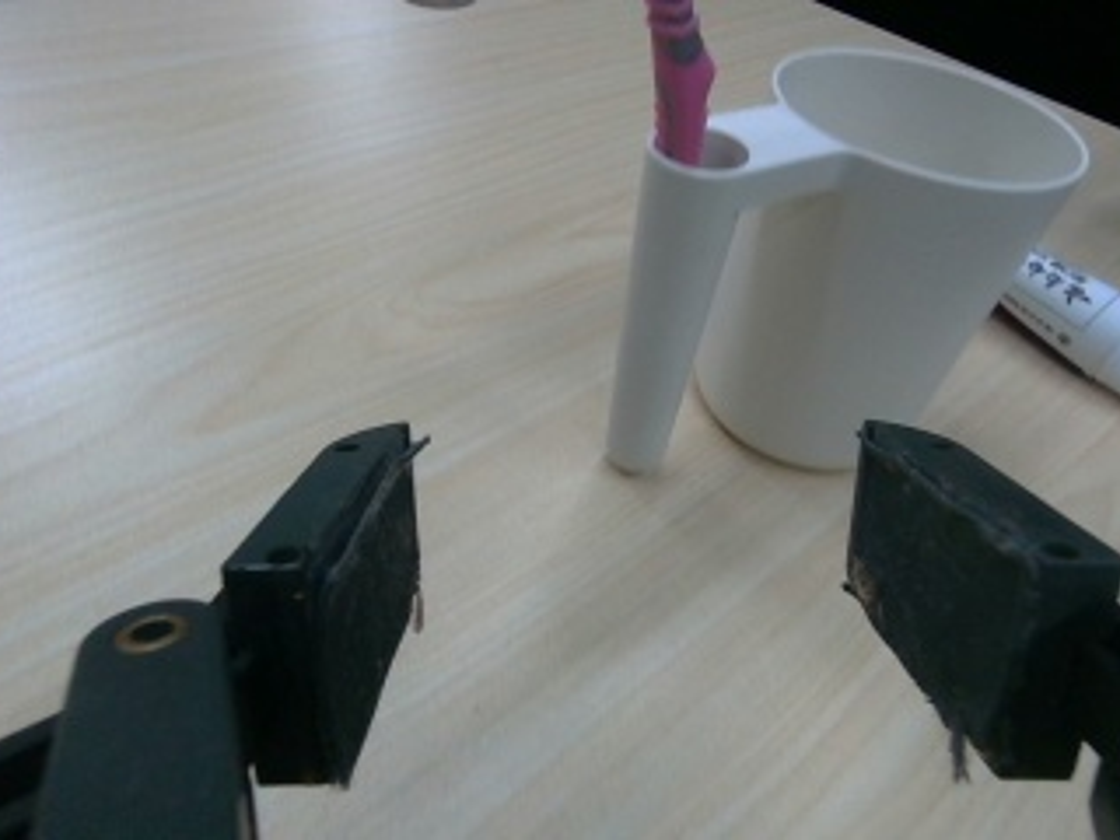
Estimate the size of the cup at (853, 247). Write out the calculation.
Actual size ≈ 11.7 cm
Endpoints: (825, 470), (879, 53)
Size in pixels = √((879 − 825)² + (470 − 53)²) = 420 px
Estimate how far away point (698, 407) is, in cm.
24.5
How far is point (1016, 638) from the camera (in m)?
0.070
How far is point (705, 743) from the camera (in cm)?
17.1
